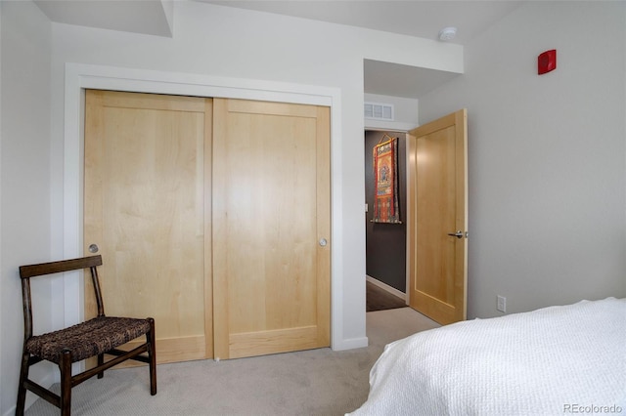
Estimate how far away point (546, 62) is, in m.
1.846
